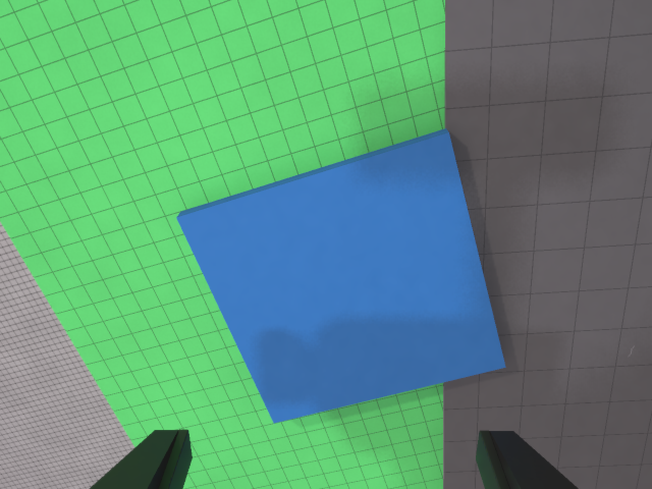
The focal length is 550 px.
I need to know whether the surface at (343, 294) is less than 5.1 centimeters from the hand's fingertips.
A. No
B. Yes
A.

Sideways, where's the tile compared to the fingertips?
0.7 centimeters right

my fingertips and the surface at (373, 212): how far apart?
A. 4.2 centimeters
B. 8.9 centimeters
C. 18.8 centimeters
D. 40.0 centimeters
B.

How deep is the tile relative to the fingertips, in the gripper's pointing direction?
A. 8.3 centimeters
B. 17.6 centimeters
A.

